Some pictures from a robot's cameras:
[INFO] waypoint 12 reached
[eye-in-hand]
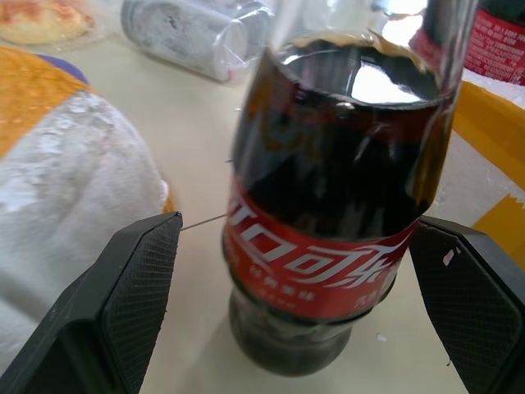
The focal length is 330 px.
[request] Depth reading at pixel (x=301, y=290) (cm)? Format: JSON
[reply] {"value_cm": 8.2}
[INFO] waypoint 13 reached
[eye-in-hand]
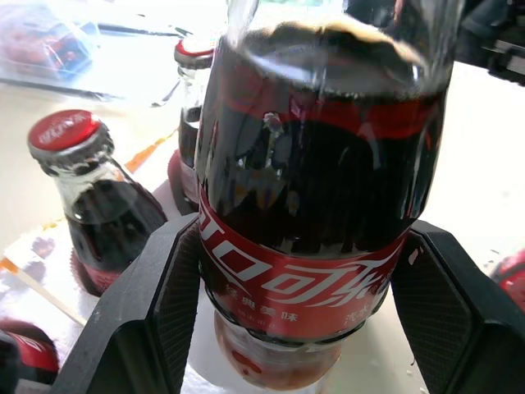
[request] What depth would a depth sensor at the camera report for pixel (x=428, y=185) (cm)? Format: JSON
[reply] {"value_cm": 6.5}
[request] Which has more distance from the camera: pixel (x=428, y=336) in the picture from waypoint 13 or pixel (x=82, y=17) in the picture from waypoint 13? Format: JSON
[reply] {"value": "pixel (x=82, y=17) in the picture from waypoint 13"}
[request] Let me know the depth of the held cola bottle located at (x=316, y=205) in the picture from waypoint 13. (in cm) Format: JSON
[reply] {"value_cm": 5.8}
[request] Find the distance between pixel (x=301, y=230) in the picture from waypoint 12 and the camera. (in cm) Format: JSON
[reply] {"value_cm": 7.1}
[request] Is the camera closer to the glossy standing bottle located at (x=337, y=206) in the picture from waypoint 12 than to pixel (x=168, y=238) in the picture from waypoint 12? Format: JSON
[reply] {"value": true}
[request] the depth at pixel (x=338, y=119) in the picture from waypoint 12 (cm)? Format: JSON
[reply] {"value_cm": 6.0}
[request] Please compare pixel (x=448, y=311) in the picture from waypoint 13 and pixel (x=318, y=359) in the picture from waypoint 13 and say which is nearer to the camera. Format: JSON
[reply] {"value": "pixel (x=448, y=311) in the picture from waypoint 13"}
